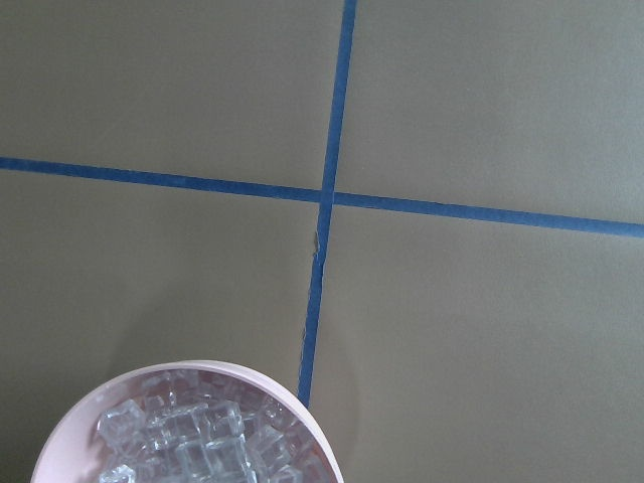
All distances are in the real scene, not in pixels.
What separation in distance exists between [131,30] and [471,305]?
0.356m

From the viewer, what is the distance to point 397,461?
1.220 ft

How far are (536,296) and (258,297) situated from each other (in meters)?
0.221

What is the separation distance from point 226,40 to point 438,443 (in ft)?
1.202

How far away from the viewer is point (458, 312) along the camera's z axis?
1.211 feet

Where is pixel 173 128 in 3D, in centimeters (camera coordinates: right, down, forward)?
(-12.3, -9.2, 38.2)

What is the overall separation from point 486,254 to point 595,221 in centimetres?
8.7

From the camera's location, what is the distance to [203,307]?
38.1cm

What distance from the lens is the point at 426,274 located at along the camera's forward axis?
0.371 meters

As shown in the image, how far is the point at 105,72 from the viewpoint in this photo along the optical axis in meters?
0.385

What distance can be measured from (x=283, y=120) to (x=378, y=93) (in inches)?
3.14

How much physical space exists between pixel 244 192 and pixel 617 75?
0.308 metres

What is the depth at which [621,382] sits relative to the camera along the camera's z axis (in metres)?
0.362

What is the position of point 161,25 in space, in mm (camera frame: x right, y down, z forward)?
(-133, -177, 383)

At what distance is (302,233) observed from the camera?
376mm

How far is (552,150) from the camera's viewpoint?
0.365 meters

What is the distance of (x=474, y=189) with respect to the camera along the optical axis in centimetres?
36.8

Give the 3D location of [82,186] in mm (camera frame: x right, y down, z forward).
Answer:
(-201, -44, 387)
